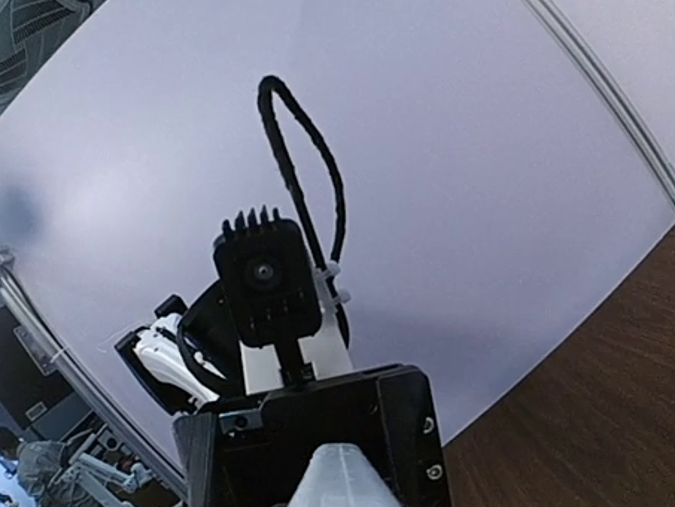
1. depth check: the point at <181, 503> beyond the point at <262, 184>? (yes/no)
Yes
2. depth check: the point at <563, 322> beyond the point at <473, 449>? (yes/no)
Yes
3. depth check: the point at <207, 96> beyond the point at <274, 427>? (yes/no)
Yes
4. Say how far the point at <563, 322> is from the point at <181, 503>. In centimetres, please. Reply in plain English.
The point at <181, 503> lies at a distance from the point at <563, 322> of about 117.7 centimeters.
5. i need the depth for the point at <520, 45>
In centimetres, please. Reply in plain English.
From where the picture was taken, the point at <520, 45> is about 77.1 centimeters away.
6. How far do you reckon the point at <262, 184> is from the point at <520, 45>? In centimetres, please. Reply in plain English.
The direct distance between the point at <262, 184> and the point at <520, 45> works out to 49.2 centimeters.
